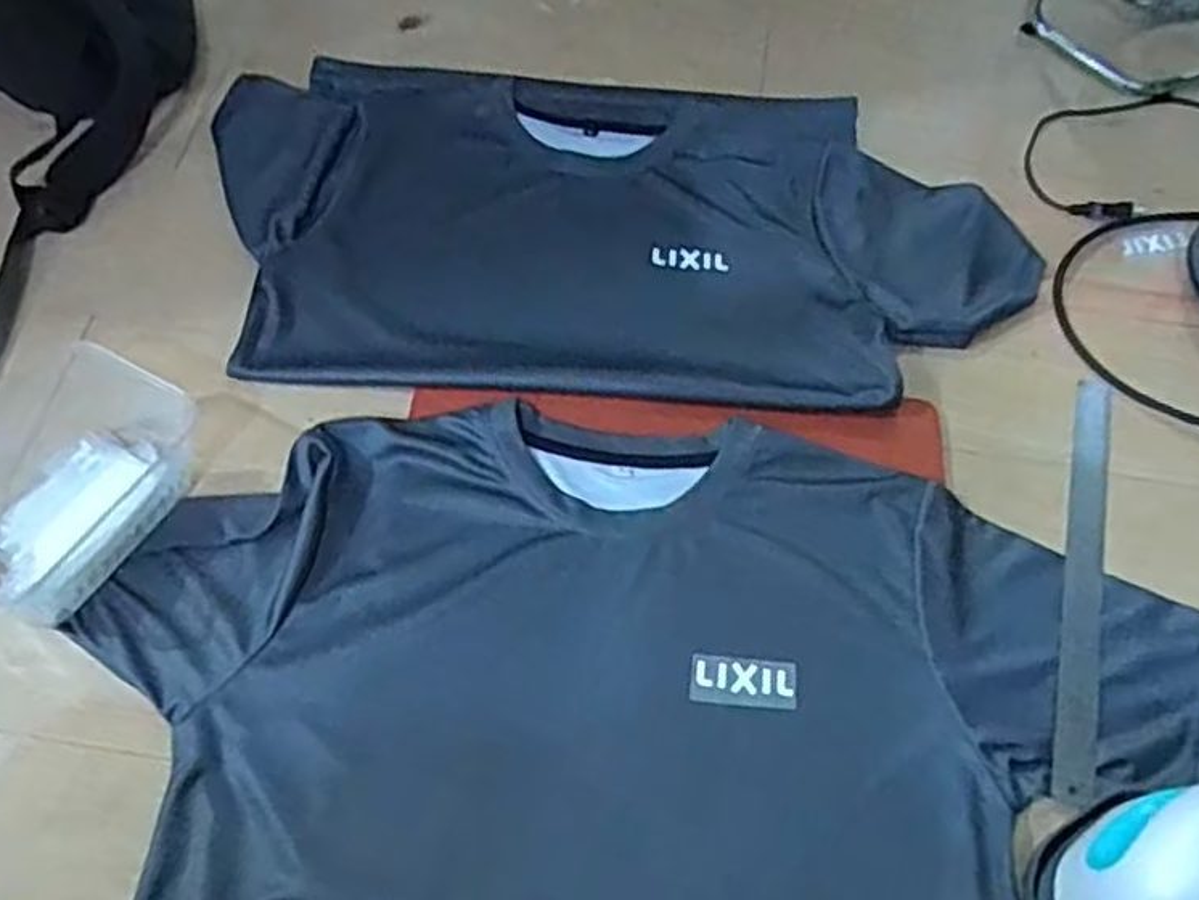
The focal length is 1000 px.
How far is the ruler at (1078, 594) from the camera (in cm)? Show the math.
Edges: (1092, 378), (1072, 808)
Physical size ≈ 29.4 cm
Size in the image = √((1092 - 1072)² + (808 - 378)²) = 430 px
Distance = focal length · physical size / size in the image = 1000 · 29.4 / 430 = 68.4 cm
